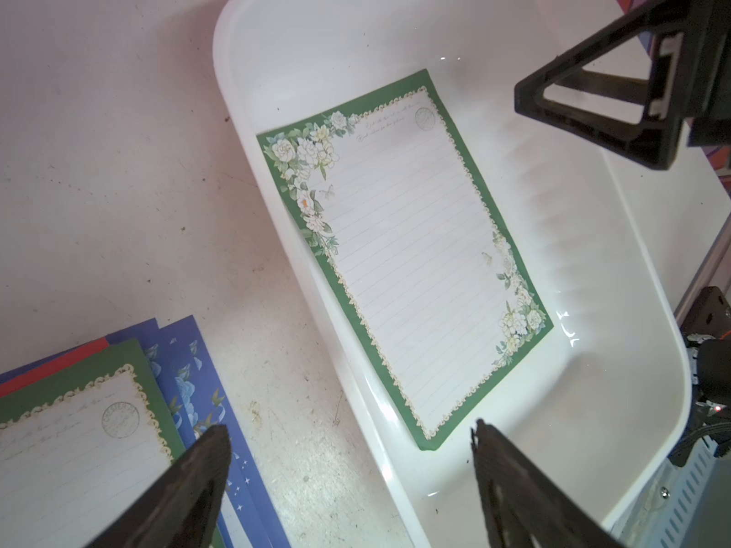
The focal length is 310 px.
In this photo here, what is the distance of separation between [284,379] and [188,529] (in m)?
0.129

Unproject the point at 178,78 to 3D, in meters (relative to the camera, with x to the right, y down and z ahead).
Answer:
(-0.130, -0.127, 0.203)

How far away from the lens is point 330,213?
0.227 meters

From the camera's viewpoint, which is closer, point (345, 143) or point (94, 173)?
point (94, 173)

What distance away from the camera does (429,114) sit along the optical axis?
0.883 ft

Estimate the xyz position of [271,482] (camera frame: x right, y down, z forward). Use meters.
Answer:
(-0.061, 0.126, 0.196)

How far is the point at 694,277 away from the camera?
38.9 cm

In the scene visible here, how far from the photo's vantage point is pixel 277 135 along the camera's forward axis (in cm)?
21.8

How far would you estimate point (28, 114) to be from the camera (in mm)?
170

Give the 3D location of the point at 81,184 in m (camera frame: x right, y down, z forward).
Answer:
(-0.173, -0.051, 0.176)

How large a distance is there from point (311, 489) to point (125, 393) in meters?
0.128

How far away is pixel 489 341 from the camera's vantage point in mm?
264

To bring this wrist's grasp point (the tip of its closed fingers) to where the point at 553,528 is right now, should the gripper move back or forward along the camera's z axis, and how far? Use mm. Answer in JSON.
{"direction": "back", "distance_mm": 33}

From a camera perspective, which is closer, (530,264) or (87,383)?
(87,383)

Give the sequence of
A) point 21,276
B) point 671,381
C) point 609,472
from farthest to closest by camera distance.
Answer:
point 671,381 → point 609,472 → point 21,276

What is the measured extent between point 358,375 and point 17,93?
0.268 m

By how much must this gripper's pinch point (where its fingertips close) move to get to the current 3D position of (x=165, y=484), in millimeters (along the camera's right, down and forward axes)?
(-40, -5, -29)

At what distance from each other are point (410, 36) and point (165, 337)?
26.7cm

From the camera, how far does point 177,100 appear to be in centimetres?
20.1

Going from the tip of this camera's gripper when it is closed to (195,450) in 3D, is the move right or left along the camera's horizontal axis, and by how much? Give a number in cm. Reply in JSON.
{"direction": "left", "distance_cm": 3.9}

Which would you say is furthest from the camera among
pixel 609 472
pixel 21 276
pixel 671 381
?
pixel 671 381

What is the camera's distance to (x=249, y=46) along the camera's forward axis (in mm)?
169

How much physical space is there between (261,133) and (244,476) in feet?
0.702

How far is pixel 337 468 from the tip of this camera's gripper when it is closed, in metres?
0.140

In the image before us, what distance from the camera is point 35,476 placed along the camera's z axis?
153 millimetres

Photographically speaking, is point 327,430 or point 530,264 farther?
point 530,264

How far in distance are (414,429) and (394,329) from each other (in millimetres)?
71
